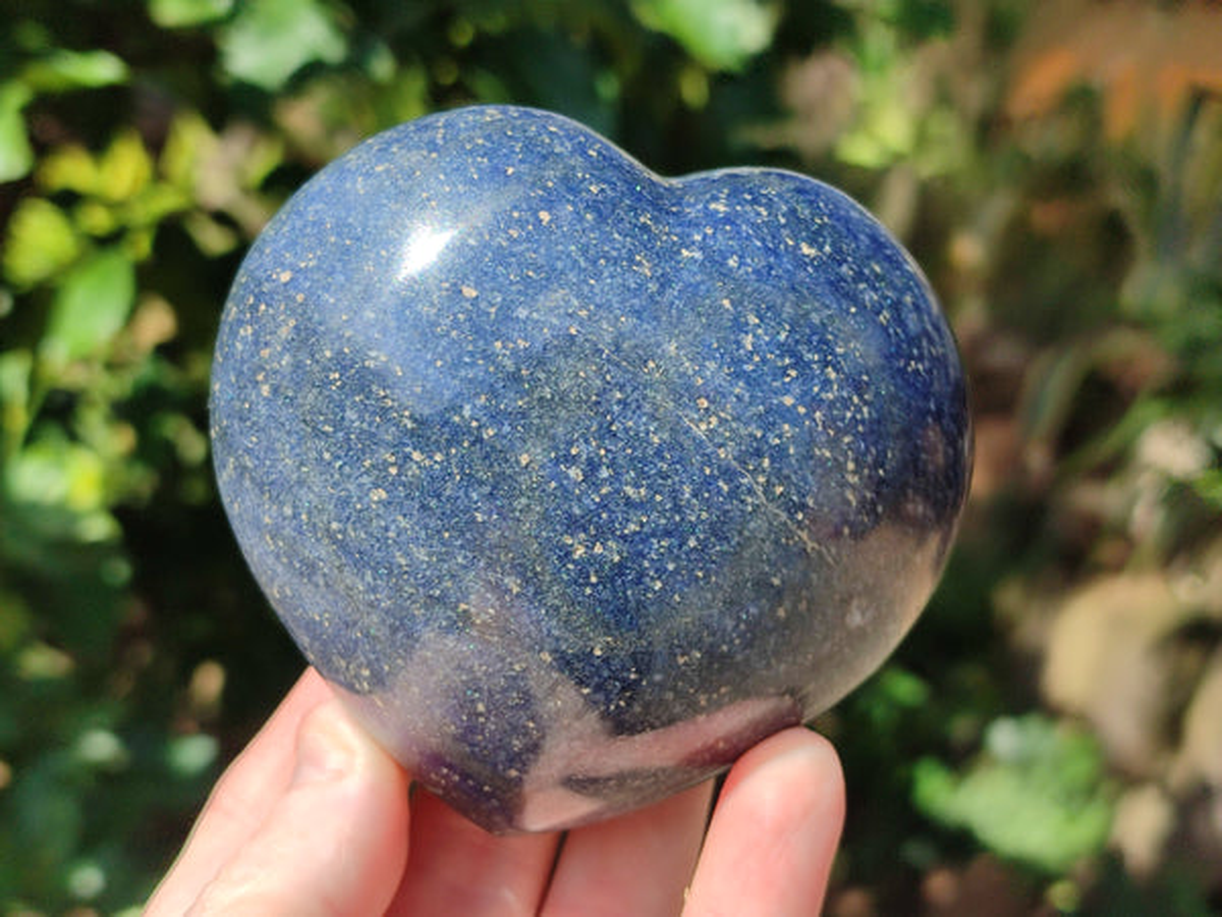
(1) How wide is the lazulite stone @ <585, 455>, for grasping purposes?
Solution: 90 millimeters.
